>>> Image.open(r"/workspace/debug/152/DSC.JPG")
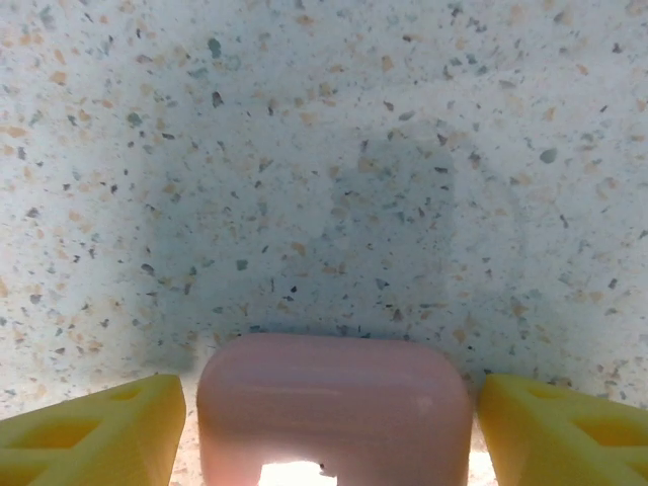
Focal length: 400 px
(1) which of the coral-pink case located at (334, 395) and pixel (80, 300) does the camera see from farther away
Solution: Pixel (80, 300).
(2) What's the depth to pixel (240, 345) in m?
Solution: Its depth is about 0.088 m.
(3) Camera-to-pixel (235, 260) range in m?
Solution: I'd say 0.099 m.
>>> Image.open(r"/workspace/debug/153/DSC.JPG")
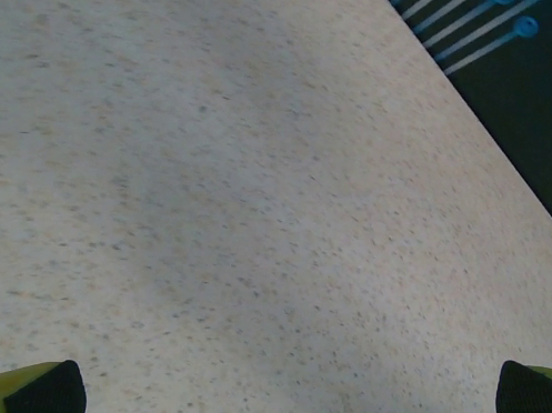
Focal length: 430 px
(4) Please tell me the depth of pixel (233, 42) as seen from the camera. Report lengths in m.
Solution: Somewhere near 0.323 m.
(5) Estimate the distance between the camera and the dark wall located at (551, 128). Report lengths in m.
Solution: That's 0.447 m.
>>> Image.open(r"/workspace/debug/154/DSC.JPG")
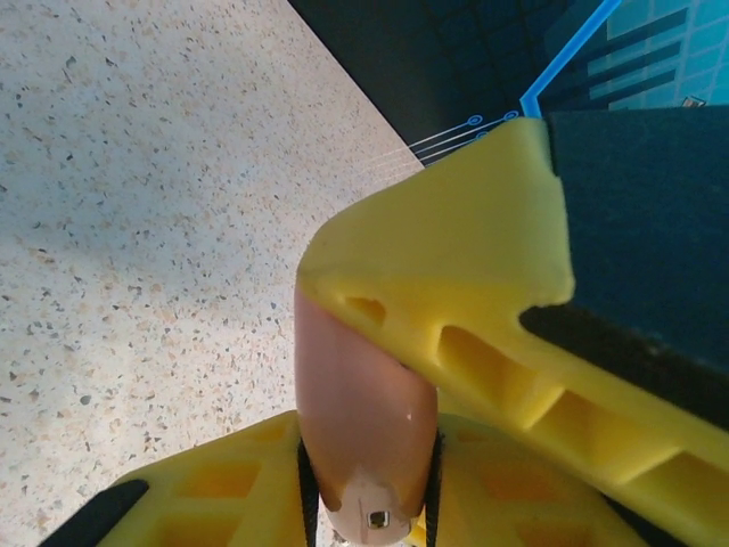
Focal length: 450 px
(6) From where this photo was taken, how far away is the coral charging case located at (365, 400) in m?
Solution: Roughly 0.062 m from the viewpoint.
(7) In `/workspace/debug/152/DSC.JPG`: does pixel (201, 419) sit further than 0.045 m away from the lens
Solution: Yep.
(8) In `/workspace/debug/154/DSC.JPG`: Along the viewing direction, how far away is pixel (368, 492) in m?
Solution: Maybe 0.070 m.
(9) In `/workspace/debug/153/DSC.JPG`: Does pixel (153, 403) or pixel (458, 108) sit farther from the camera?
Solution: I'd go with pixel (458, 108).
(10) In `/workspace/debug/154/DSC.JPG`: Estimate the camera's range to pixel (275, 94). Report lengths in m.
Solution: Looks like 0.298 m.
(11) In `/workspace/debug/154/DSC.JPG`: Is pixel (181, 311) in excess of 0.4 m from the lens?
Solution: Nope.
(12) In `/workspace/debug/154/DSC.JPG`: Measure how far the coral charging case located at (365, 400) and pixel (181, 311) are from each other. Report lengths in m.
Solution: Best guess: 0.148 m.
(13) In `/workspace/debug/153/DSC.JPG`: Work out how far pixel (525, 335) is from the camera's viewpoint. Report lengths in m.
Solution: The depth is 0.440 m.
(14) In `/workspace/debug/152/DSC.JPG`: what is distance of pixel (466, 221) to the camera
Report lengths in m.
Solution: It's about 0.089 m away.
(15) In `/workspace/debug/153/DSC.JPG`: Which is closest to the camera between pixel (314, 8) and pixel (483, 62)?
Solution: Closer: pixel (314, 8)
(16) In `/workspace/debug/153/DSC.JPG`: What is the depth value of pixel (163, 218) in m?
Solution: It's roughly 0.266 m from the lens.
